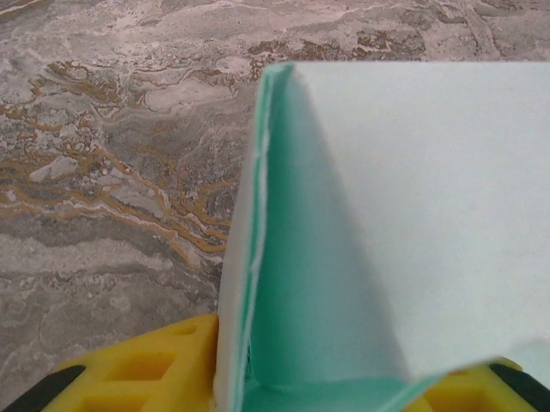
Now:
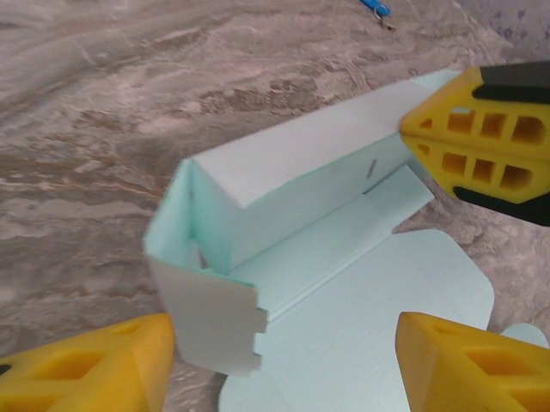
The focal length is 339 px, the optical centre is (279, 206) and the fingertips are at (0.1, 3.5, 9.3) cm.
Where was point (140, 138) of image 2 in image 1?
[148, 118]
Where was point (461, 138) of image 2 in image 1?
out of view
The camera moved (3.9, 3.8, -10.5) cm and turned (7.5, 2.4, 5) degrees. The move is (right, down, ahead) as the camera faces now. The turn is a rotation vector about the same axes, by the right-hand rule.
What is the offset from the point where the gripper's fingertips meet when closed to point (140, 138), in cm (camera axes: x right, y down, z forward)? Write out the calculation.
Match in image 1: (148, 118)
Lens distortion: small
Without the rotation = (148, 118) rotated by (-7.5, -2.4, -5) degrees = (129, 175)
Shift in y = 175 − 138 = 37 px
Pixels from centre = 175 − 206 = -31 px
Depth = (focal length × move down − pixels from centre × move ahead) ÷ shift = (339 × 3.8 − (-31) × (-10.5)) ÷ 37 = (1288.2 − 325.5) ÷ 37 = 962.7 ÷ 37 = 26.0 cm
Right of the camera = (x − centre x) × depth ÷ focal length = (140 − 279) × 26.0 ÷ 339 = -10.7 cm
Down from the camera = (y − centre y) × depth ÷ focal length = (138 − 206) × 26.0 ÷ 339 = -5.2 cm
From the fingertips = (right, down, depth) − fingertips = (-10.7, -5.2, 26.0) − (0.1, 3.5, 9.3) = (-10.8, -8.7, 16.7) cm
Would closing now pinch that exact spot? no
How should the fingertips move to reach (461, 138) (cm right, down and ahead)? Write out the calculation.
Match in image 1: out of view, so can't triangulate
Estimated depth ≈ 14.0 cm
Right of the camera = (x − centre x) × depth ÷ focal length = (461 − 279) × 14.0 ÷ 339 = 7.5 cm
Down from the camera = (y − centre y) × depth ÷ focal length = (138 − 206) × 14.0 ÷ 339 = -2.8 cm
From the fingertips = (right, down, depth) − fingertips = (7.5, -2.8, 14.0) − (0.1, 3.5, 9.3) = (7.4, -6.3, 4.7) cm
Would closing now pinch that exact spot? no
